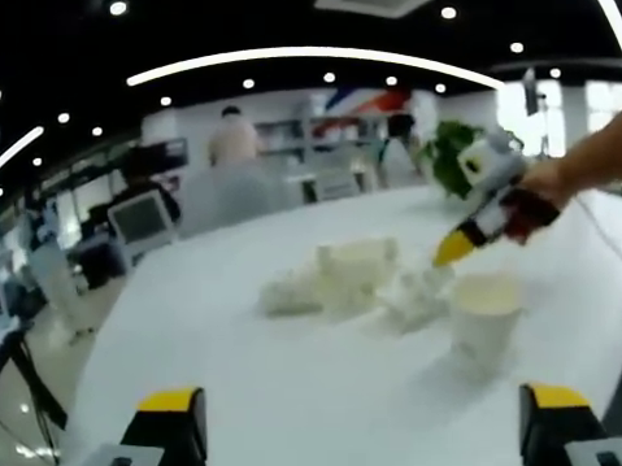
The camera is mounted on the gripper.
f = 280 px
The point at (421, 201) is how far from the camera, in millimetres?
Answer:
1003 millimetres
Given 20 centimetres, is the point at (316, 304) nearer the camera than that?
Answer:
no
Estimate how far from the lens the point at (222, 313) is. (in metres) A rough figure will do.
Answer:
0.43 metres
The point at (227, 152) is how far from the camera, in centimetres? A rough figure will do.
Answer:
231 centimetres
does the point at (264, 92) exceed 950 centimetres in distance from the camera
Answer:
no
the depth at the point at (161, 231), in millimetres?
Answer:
1662 millimetres
